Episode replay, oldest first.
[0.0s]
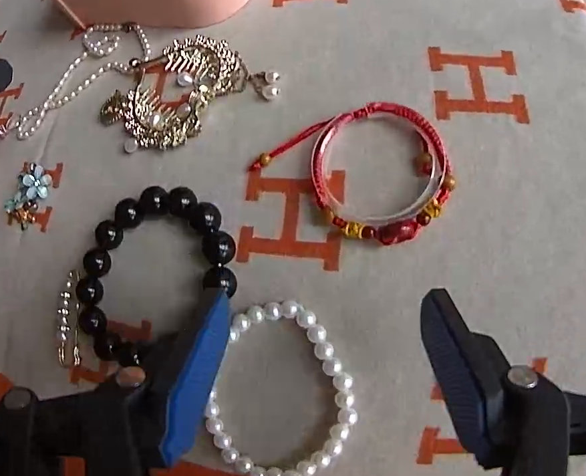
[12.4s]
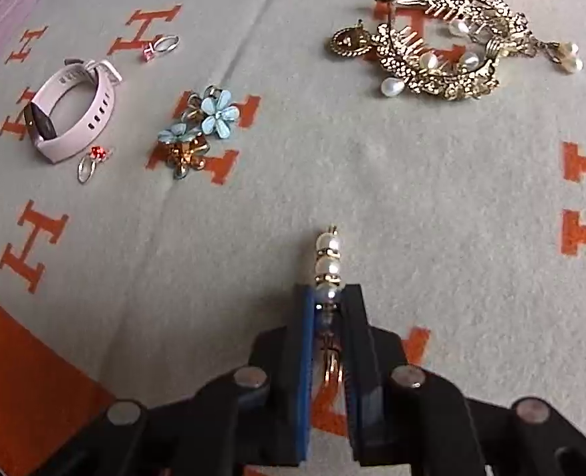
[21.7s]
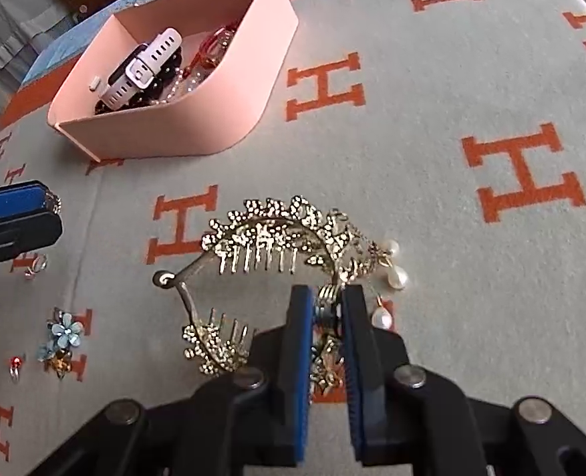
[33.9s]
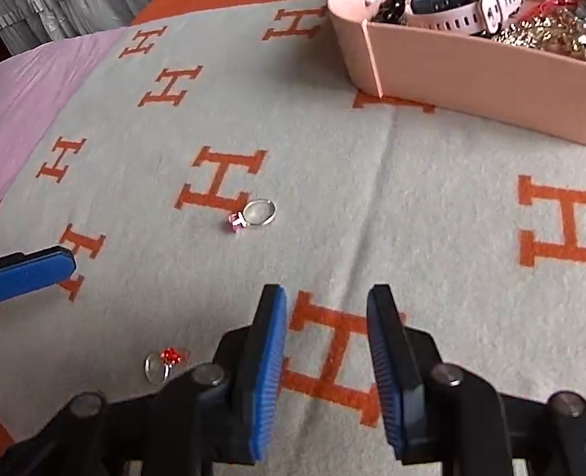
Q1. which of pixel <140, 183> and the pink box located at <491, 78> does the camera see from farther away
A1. Pixel <140, 183>.

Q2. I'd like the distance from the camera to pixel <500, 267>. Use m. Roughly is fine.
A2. Around 0.14 m.

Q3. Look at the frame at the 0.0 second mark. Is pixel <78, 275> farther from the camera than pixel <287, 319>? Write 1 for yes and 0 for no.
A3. 1

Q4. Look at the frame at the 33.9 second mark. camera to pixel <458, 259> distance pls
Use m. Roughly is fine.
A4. Around 0.15 m.

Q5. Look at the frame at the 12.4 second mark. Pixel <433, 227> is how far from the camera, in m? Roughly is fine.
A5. Around 0.13 m.

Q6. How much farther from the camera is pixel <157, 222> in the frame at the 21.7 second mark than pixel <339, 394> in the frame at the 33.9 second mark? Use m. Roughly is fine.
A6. 0.09 m.

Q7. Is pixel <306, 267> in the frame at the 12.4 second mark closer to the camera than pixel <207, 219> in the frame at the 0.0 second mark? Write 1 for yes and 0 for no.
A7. 1

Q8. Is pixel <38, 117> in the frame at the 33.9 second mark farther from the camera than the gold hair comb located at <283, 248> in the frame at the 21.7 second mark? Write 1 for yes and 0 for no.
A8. 1

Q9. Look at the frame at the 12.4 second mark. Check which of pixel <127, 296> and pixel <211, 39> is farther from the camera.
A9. Pixel <211, 39>.

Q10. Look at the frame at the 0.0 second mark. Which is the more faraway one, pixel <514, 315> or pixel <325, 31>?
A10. Pixel <325, 31>.

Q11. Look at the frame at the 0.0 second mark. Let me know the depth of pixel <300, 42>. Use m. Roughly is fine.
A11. Around 0.20 m.

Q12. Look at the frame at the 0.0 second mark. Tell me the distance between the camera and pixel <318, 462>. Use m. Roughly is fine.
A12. Around 0.15 m.

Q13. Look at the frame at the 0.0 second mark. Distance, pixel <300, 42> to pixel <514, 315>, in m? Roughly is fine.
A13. Around 0.17 m.

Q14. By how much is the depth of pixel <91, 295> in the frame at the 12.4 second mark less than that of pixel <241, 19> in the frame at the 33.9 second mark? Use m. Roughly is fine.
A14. 0.14 m.

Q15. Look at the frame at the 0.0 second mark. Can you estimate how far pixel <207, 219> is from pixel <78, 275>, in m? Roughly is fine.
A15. Around 0.09 m.

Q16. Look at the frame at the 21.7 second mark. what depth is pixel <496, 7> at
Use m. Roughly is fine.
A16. Around 0.19 m.

